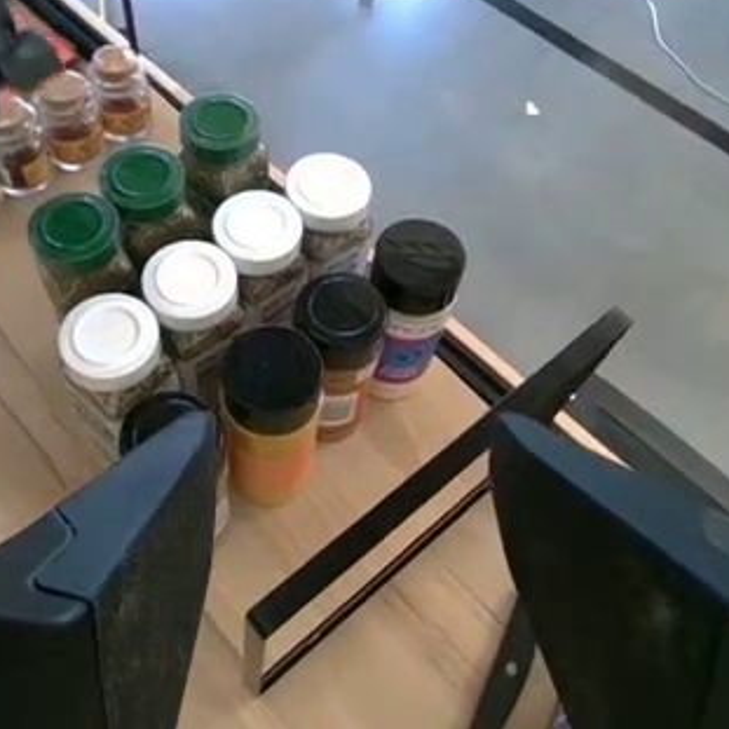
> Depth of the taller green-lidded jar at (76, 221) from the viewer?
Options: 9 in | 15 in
15 in
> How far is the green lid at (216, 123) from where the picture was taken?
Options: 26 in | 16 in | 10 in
16 in
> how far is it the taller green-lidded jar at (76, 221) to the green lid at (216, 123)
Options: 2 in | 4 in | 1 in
4 in
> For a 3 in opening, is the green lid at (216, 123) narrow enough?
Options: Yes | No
Yes
